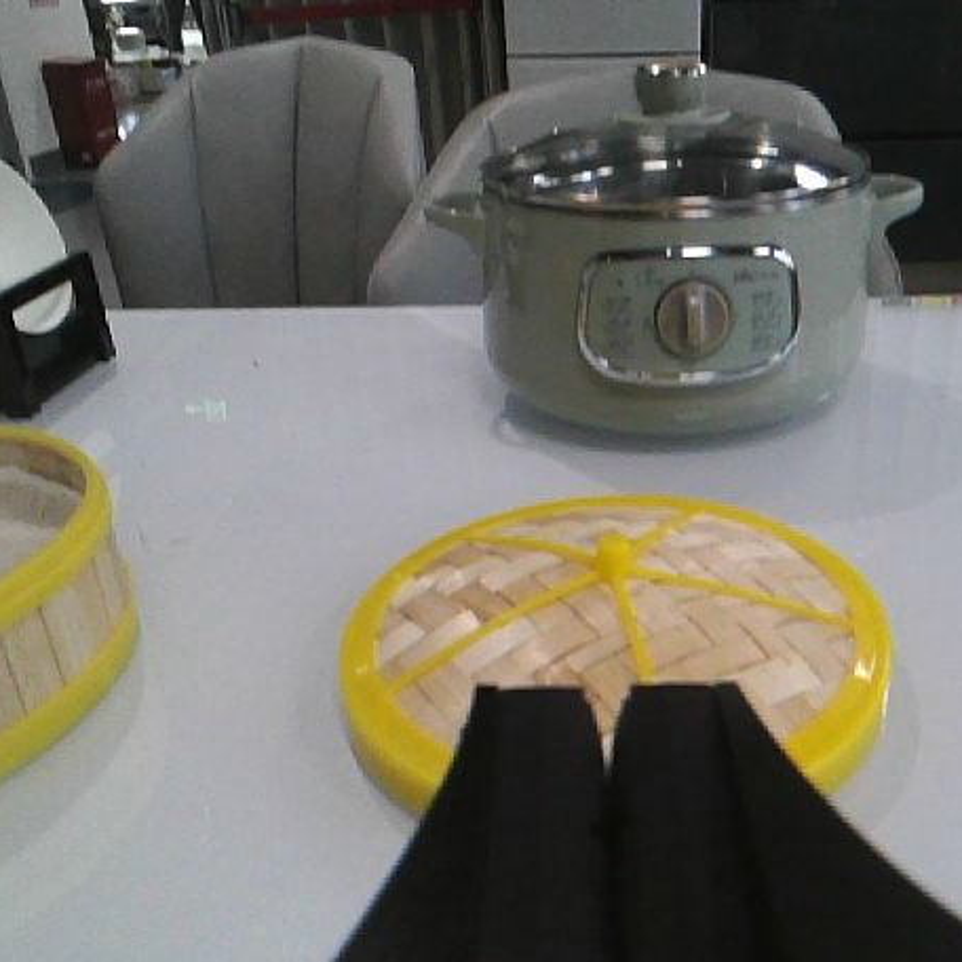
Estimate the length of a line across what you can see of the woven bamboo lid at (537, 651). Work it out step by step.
Real span ≈ 21.4 cm
Edges: (343, 661), (887, 635)
Span in pixels = √((887 - 343)² + (661 - 635)²) = 545 px
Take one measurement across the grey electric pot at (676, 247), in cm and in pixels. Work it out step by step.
Real span ≈ 26.1 cm
Edges: (484, 162), (852, 363)
Span in pixels = √((852 - 484)² + (363 - 162)²) = 419 px
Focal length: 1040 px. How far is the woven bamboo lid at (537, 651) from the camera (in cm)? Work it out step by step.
Distance from the camera = focal length · real span / span in pixels = 1040 · 21.4 / 545 = 40.8 cm
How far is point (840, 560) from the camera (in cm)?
46.2
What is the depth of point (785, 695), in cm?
37.2
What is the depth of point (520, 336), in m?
0.614
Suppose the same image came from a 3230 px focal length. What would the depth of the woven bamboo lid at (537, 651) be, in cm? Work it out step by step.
Distance from the camera = focal length · real span / span in pixels = 3230 · 21.4 / 545 = 126.8 cm
